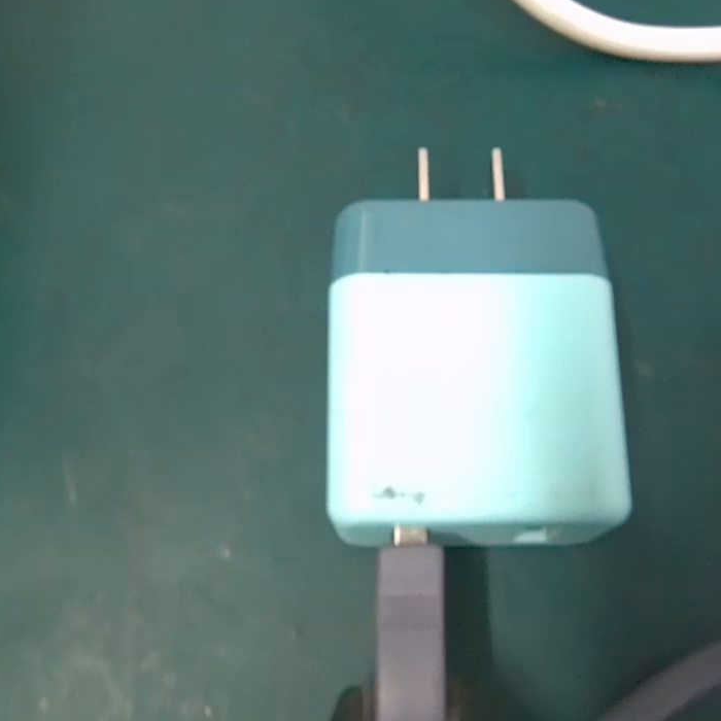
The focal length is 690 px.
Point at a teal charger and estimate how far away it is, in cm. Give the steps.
Position in the image: (474, 366)
Edges: (329, 372), (619, 372)
Size in the image = 619 − 329 = 290 px
True size ≈ 4.0 cm
Distance from the camera = focal length × true size ÷ size in the image = 690 × 4.0 ÷ 290 = 9.5 cm
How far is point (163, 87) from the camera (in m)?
0.144
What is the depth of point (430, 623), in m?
0.087
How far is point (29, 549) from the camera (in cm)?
10.7
